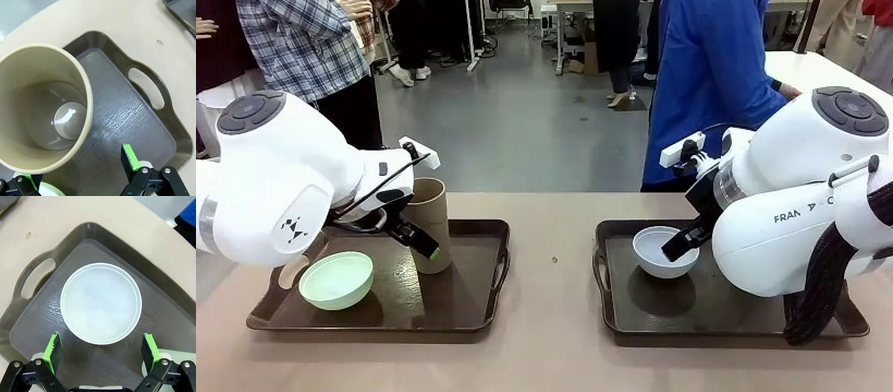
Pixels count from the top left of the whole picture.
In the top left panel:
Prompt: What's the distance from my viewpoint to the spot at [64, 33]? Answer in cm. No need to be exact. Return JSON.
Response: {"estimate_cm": 28}

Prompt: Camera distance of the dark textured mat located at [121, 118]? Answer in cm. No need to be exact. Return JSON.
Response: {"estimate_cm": 24}

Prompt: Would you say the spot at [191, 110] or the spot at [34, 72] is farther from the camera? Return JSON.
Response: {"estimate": "spot at [191, 110]"}

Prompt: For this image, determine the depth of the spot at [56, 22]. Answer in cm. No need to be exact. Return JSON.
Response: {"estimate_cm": 29}

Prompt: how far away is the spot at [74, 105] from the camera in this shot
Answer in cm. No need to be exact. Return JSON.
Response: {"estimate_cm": 24}

